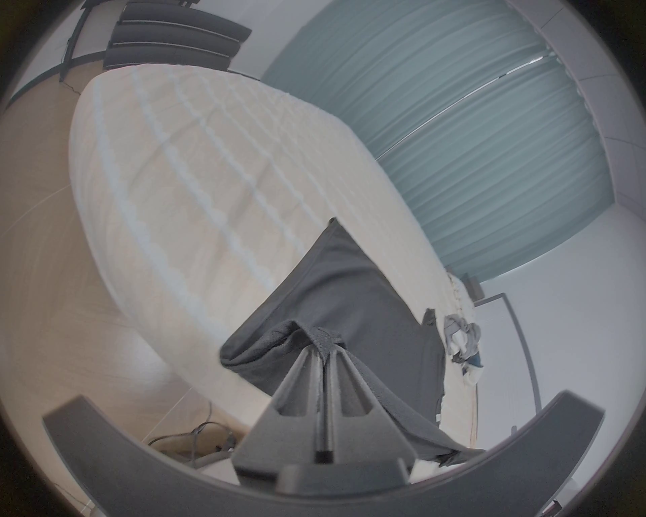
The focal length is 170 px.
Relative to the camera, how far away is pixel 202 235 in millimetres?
156

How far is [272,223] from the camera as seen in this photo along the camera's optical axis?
23.0 cm

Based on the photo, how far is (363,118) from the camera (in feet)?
4.358

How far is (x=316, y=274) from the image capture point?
0.238 m

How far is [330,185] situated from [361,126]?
4.807 feet

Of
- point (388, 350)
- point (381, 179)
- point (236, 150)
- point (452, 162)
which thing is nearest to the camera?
point (236, 150)

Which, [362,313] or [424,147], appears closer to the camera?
[362,313]

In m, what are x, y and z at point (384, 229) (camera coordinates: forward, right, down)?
(0.549, 0.200, -0.096)

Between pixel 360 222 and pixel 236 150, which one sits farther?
pixel 360 222

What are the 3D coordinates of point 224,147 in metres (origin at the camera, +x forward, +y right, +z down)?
(0.216, -0.150, -0.169)

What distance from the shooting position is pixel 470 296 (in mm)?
1461

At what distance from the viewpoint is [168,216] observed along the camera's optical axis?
134 mm

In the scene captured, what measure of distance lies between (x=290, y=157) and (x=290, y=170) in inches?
1.97

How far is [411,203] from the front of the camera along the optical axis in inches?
60.15

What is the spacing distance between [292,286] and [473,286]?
7.016ft

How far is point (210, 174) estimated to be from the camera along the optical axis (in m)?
0.185

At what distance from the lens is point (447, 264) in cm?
168.3

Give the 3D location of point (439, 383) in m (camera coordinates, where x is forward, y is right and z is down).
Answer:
(0.394, 0.350, 0.375)

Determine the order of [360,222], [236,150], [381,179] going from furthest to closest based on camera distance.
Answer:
[381,179] > [360,222] > [236,150]

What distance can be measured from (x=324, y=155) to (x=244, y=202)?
0.367 metres

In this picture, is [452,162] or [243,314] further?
[452,162]

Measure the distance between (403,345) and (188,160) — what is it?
0.484 meters

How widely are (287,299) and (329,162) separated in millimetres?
438
